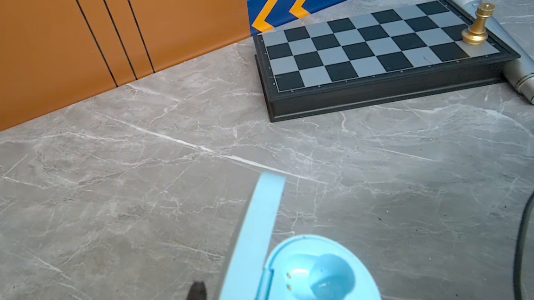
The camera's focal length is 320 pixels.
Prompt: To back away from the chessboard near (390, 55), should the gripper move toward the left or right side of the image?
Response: Left.

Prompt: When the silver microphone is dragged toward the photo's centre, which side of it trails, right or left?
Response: Right.

